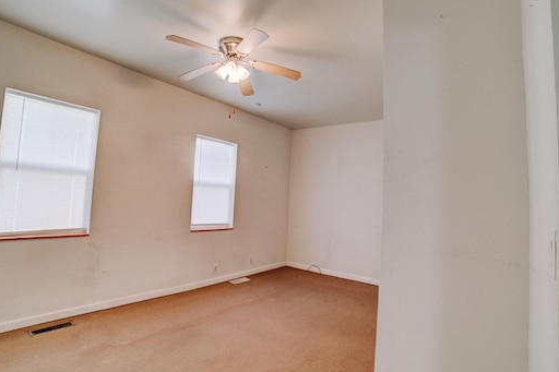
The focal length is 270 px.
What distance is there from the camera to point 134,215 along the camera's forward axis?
330cm

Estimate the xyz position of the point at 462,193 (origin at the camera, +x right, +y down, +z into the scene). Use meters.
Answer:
(0.74, 0.03, 1.08)

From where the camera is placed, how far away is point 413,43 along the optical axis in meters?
1.24

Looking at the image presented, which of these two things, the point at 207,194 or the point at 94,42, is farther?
the point at 207,194

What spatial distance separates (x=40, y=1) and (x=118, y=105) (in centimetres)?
116

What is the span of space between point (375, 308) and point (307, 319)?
3.24 feet

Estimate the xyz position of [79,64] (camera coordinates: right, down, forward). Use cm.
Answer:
(-206, -126, 283)

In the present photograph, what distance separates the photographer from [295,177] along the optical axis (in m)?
5.56

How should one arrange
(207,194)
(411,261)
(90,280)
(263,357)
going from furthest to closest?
(207,194) → (90,280) → (263,357) → (411,261)

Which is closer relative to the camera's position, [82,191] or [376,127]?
[82,191]

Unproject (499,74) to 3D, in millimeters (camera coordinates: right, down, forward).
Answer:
(850, -430, 1019)

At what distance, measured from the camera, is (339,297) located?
3828mm

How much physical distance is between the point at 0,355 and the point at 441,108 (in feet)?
11.1

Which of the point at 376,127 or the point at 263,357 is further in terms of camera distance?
the point at 376,127

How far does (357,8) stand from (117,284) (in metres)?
3.61

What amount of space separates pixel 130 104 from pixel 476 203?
3506mm

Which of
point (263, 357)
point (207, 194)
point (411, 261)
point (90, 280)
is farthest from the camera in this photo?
point (207, 194)

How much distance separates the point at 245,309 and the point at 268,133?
10.0 feet

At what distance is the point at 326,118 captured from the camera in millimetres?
4726

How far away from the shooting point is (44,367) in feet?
6.70

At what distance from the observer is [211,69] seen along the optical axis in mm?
2462

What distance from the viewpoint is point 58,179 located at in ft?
9.17

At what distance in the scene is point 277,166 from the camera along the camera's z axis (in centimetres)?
532
